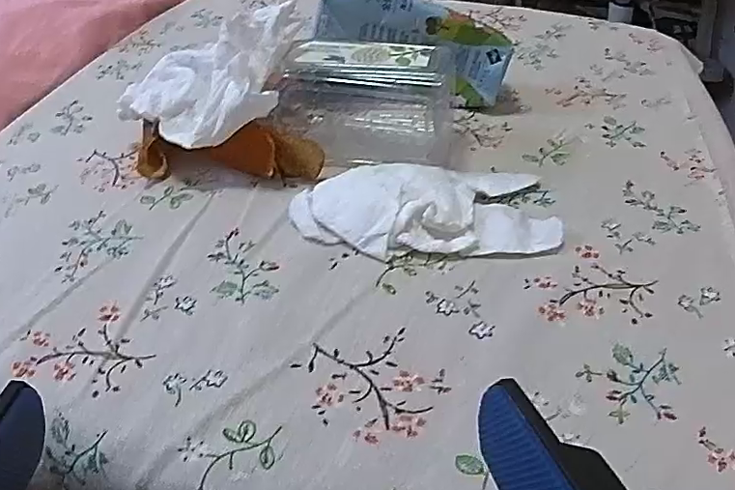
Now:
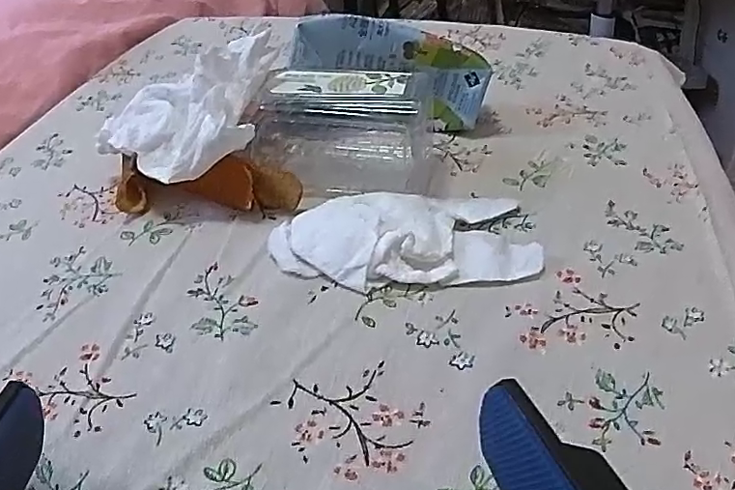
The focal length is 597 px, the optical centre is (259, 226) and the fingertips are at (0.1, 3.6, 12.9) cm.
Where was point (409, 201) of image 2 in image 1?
[430, 173]
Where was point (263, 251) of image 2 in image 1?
[284, 218]
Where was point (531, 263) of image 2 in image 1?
[550, 237]
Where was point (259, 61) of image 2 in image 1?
[283, 30]
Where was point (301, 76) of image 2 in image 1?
[325, 47]
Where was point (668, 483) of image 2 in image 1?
[678, 463]
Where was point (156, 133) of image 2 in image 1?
[179, 99]
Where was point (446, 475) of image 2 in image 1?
[466, 442]
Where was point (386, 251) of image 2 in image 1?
[408, 220]
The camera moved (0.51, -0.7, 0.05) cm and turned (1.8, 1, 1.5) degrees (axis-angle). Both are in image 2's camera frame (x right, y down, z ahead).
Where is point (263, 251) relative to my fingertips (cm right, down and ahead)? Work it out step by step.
Match in image 1: (284, 218)
Lens distortion: small
Without the rotation = (284, 218) rotated by (-1.8, -1, -1.5) degrees = (274, 236)
Disparity in y = 236 − 251 = -15 px
Pixels from centre = 236 − 226 = 10 px
Depth = (focal length × move down − pixels from centre × move ahead) ÷ disparity = (597 × (-0.7) − 10 × 0.05) ÷ (-15) = (-417.9 − 0.5) ÷ (-15) = -418.4 ÷ (-15) = 27.9 cm
Right of the camera = (x − centre x) × depth ÷ focal length = (263 − 259) × 27.9 ÷ 597 = 0.2 cm
Down from the camera = (y − centre y) × depth ÷ focal length = (251 − 226) × 27.9 ÷ 597 = 1.2 cm
From the fingertips = (right, down, depth) − fingertips = (0.2, 1.2, 27.9) − (0.1, 3.6, 12.9) = (0.1, -2.4, 15.0) cm
Would closing now pinch that exact spot? no
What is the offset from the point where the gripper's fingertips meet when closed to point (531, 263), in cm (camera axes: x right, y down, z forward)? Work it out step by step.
Match in image 1: (550, 237)
Lens distortion: too large to triangulate
Estimated depth ≈ 25.0 cm
Right of the camera ≈ 12.3 cm
Down from the camera ≈ 1.7 cm
From the fingertips = (right, down, depth) − fingertips = (12.3, 1.7, 25.0) − (0.1, 3.6, 12.9) = (12.2, -1.9, 12.1) cm
Would closing now pinch that exact spot? no
